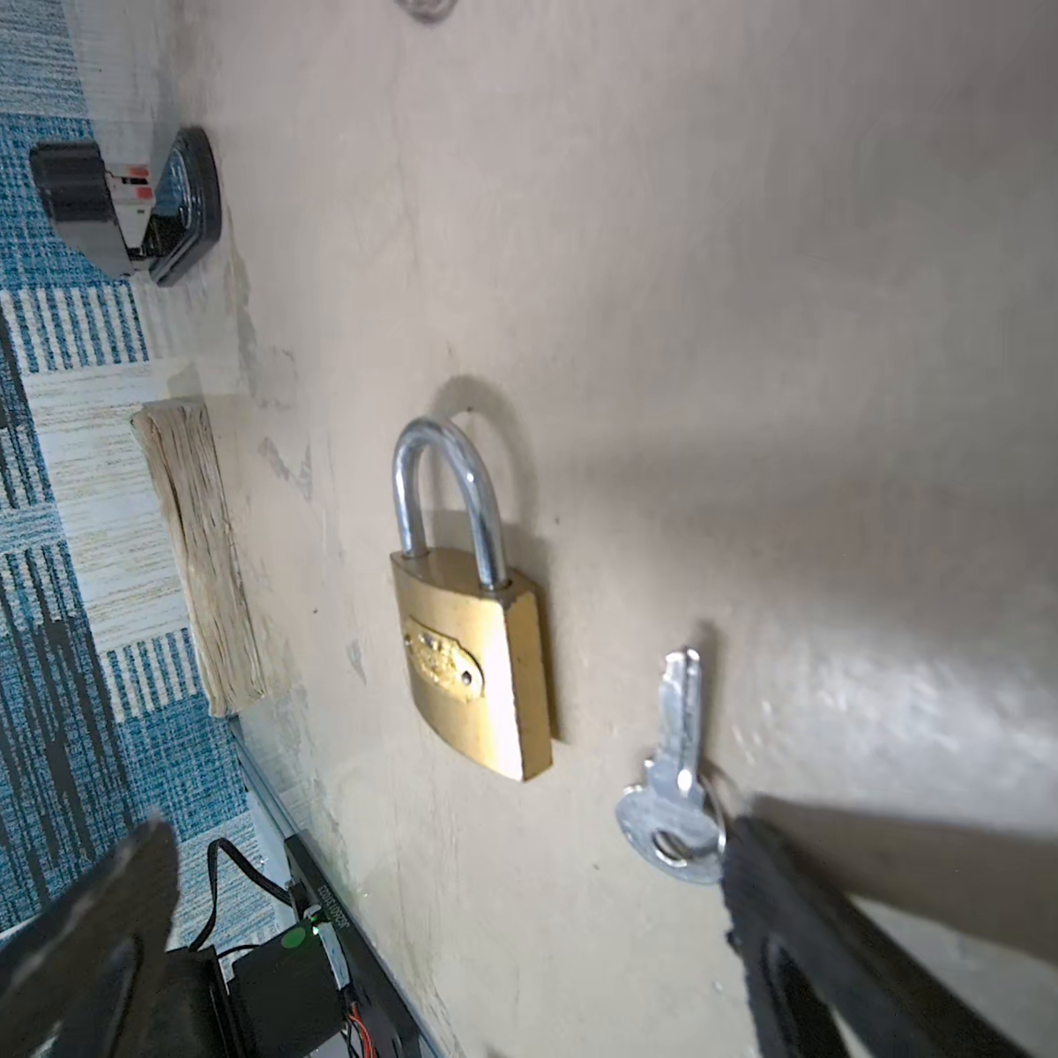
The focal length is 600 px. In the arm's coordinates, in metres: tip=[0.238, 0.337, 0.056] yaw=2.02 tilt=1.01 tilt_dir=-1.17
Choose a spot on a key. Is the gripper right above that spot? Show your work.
Key: at (669, 824)
Going straight down, the gripper lands at: (625, 750)
Gap right in the image ≈ 0.011 m
Gap up in the image ≈ -0.007 m
Image right, in the arm's axes = (cos(yaw), sin(yaw)) = (cos(2.02), sin(2.02)) = (-0.434, 0.901)
Image up, in the arm's axes = (-sin(yaw), cos(yaw)) = (-0.901, -0.434)
Move = gap right * image right + gap up * image up = 0.011 * (-0.434, 0.901) + (-0.007) * (-0.901, -0.434) = (0.002, 0.013) m
New position = tip + move = (0.238, 0.337) + (0.002, 0.013) = (0.240, 0.350) m
Length of the move = sqrt(0.002^2 + 0.013^2) = 0.013 m
Lined up (within 0.02 m)? 0.013 < 0.02, so yes
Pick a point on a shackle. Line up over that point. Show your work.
Shackle: at (440, 435)
Going straight down, the gripper lands at: (625, 750)
Gap right in the image ≈ -0.048 m
Gap up in the image ≈ 0.049 m
Image right, in the arm's axes = (cos(yaw), sin(yaw)) = (cos(2.02), sin(2.02)) = (-0.434, 0.901)
Image up, in the arm's axes = (-sin(yaw), cos(yaw)) = (-0.901, -0.434)
Move = gap right * image right + gap up * image up = -0.048 * (-0.434, 0.901) + 0.049 * (-0.901, -0.434) = (-0.023, -0.065) m
New position = tip + move = (0.238, 0.337) + (-0.023, -0.065) = (0.215, 0.272) m
Length of the move = sqrt((-0.023)^2 + (-0.065)^2) = 0.069 m
Already lined up (within 0.02 m)? 0.069 >= 0.02, so no
